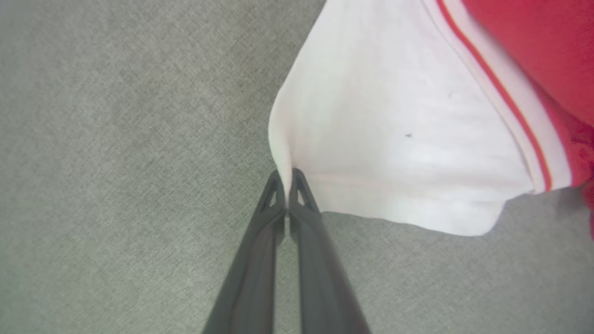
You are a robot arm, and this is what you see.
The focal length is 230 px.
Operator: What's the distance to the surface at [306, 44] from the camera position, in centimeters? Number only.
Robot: 11.1
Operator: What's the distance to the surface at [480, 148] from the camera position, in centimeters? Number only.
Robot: 11.4
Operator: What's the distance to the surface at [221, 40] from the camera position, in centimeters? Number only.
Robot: 11.3
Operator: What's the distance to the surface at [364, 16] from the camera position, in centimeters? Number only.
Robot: 10.8
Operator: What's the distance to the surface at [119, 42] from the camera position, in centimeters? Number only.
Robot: 11.6
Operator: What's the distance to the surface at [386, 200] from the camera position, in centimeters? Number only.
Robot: 12.3
